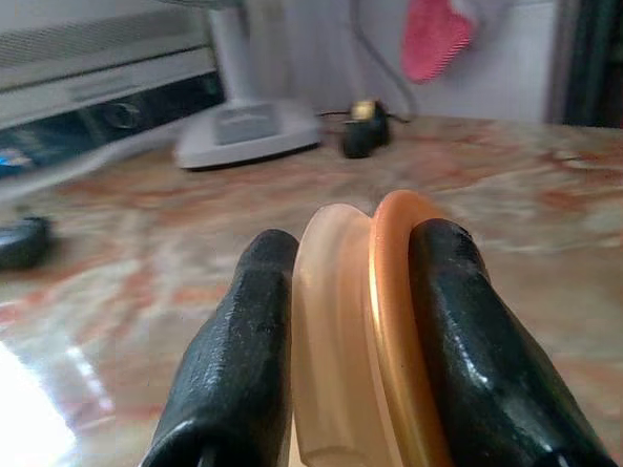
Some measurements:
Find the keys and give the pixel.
Keys not found

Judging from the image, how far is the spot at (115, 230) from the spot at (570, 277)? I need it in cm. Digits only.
46.3

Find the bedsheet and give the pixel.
Not in view

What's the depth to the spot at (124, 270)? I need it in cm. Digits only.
41.5

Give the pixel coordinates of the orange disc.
(386, 328)

